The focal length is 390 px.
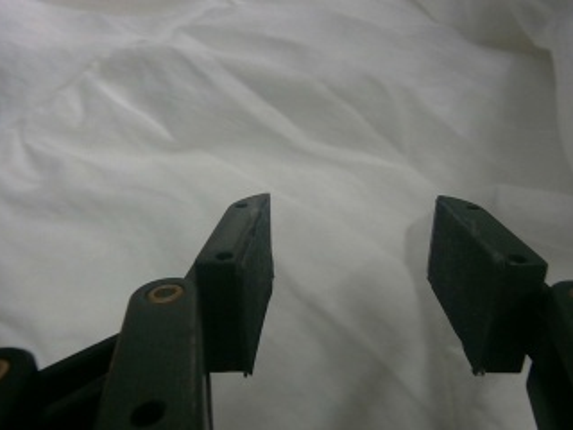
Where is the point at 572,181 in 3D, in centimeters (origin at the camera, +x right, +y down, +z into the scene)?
(11.8, -1.4, 15.1)

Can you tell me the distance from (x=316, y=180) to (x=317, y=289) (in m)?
0.053

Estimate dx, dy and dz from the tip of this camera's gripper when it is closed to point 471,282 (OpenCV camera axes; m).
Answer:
(0.025, 0.019, -0.029)

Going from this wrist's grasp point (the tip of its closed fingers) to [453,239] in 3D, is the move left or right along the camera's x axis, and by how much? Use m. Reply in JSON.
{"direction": "right", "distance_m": 0.025}

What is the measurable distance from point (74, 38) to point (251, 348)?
10.50 inches

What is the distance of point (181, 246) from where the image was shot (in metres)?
0.168

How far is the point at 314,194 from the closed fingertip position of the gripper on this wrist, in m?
0.064

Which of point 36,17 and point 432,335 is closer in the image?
point 432,335

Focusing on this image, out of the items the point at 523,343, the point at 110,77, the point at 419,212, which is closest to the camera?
the point at 523,343

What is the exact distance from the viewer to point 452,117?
0.176 metres

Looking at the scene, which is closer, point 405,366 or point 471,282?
point 471,282

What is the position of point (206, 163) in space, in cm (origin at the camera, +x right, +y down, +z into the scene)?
(-3.8, -2.5, 19.0)

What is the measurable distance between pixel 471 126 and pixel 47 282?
197mm

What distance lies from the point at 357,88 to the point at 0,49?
23.9cm

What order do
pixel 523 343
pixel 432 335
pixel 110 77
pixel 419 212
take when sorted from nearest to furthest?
pixel 523 343, pixel 432 335, pixel 419 212, pixel 110 77

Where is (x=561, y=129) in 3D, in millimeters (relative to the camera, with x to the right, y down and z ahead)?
(123, -38, 163)

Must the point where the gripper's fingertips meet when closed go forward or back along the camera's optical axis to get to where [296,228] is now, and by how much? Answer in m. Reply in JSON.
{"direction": "forward", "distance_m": 0.054}

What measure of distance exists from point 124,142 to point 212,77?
0.187 feet

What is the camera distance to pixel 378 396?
0.408ft

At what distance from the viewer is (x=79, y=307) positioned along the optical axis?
16.1 centimetres

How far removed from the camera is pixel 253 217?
0.301 ft

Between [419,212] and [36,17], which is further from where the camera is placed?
[36,17]

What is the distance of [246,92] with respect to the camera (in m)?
0.206

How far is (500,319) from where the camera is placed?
0.230ft

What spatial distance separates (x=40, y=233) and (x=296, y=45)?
0.160 meters

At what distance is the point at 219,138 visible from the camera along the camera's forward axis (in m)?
0.197

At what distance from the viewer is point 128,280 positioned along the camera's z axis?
0.539 ft
